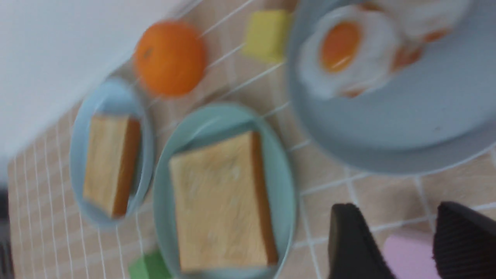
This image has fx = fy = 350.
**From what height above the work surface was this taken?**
About 26.5 cm

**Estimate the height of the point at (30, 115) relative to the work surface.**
About 4.2 cm

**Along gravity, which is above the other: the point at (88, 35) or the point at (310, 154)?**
The point at (88, 35)

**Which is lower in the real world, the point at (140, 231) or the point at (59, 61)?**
The point at (140, 231)

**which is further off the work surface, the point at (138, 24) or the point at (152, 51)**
The point at (152, 51)

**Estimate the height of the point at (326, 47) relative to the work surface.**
About 1.9 cm

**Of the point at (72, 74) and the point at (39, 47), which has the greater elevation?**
The point at (39, 47)

